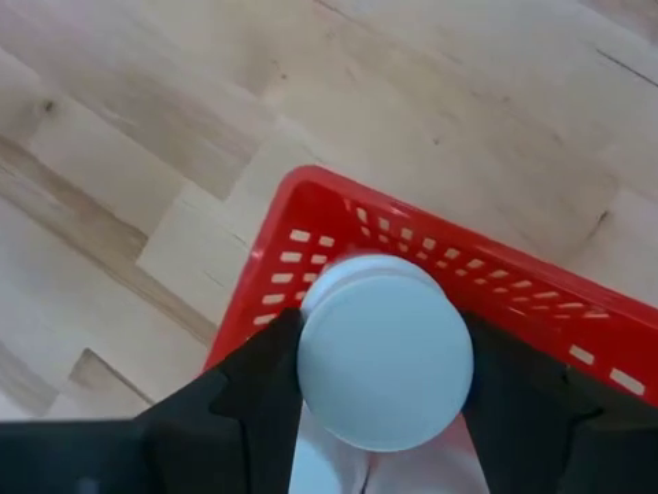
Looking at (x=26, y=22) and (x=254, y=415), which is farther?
(x=26, y=22)

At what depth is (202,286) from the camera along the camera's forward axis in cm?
18.7

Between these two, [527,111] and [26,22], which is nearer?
[527,111]

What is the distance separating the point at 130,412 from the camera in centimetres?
19.4

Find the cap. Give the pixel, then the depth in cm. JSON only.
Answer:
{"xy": [313, 342], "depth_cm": 8.7}

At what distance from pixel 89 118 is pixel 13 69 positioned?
4.8 cm

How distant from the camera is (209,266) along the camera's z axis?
0.610 feet

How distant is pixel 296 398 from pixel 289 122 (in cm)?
12.1

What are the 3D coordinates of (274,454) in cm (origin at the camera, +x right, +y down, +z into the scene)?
(-0.9, 3.5, 7.5)

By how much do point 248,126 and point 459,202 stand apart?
0.090 metres

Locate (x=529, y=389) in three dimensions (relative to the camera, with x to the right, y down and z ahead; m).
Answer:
(0.032, 0.022, 0.069)

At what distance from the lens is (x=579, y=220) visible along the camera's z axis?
15.6 centimetres

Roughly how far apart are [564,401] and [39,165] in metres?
0.226

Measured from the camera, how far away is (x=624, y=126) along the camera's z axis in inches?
6.04

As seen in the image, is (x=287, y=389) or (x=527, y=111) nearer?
(x=287, y=389)

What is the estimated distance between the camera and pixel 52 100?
0.202 m

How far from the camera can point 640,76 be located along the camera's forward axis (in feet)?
0.501

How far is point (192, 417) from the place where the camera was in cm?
5.7
